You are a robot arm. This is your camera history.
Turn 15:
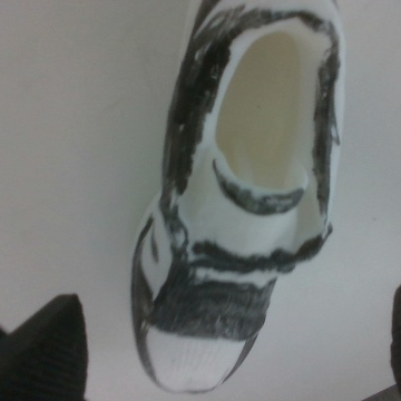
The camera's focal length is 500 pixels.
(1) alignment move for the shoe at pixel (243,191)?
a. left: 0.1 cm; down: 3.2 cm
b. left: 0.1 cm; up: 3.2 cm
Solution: b. left: 0.1 cm; up: 3.2 cm
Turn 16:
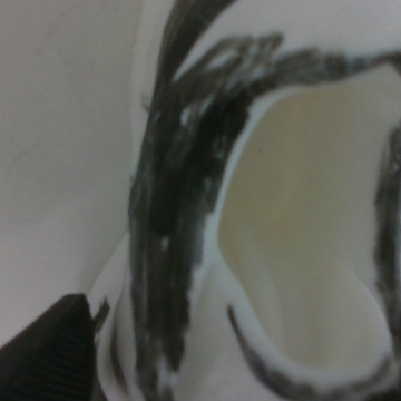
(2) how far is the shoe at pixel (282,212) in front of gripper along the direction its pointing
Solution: 1.1 cm.
